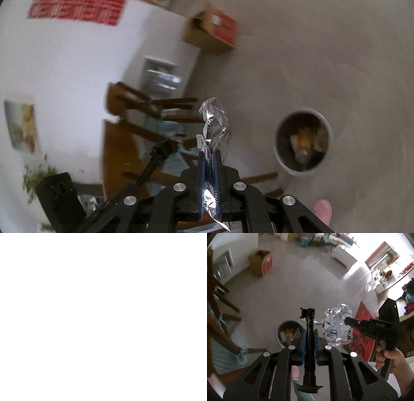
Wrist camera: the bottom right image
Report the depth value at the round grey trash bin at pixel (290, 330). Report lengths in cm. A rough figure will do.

67 cm

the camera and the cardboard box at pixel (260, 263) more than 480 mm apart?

Yes

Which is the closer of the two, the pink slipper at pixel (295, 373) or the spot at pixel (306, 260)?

The pink slipper at pixel (295, 373)

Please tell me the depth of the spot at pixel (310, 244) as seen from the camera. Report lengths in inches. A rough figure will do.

63 in

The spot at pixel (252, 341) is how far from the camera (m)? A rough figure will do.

0.67 m

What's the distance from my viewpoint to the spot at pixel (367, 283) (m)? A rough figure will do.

2.11 m

